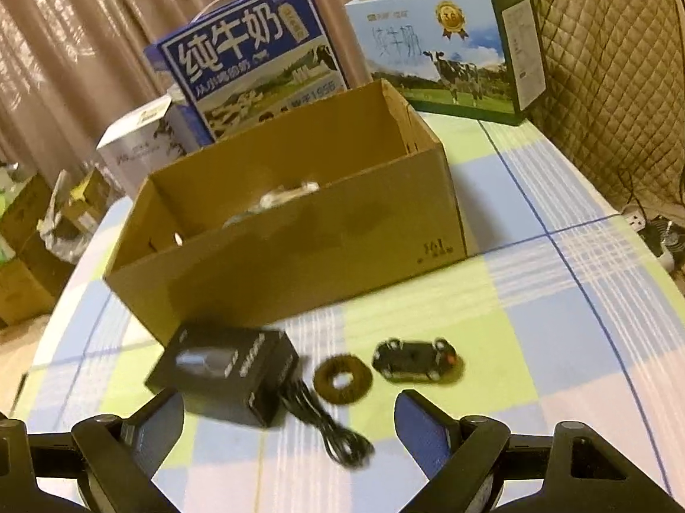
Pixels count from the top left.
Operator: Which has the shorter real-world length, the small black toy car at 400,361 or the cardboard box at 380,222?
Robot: The small black toy car
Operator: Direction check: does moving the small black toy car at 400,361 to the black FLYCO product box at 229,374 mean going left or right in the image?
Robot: Left
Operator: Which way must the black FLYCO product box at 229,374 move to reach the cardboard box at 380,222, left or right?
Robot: Right
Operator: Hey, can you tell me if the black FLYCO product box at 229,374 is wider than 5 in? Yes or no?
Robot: No
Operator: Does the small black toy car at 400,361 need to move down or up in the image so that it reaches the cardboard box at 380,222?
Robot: Up
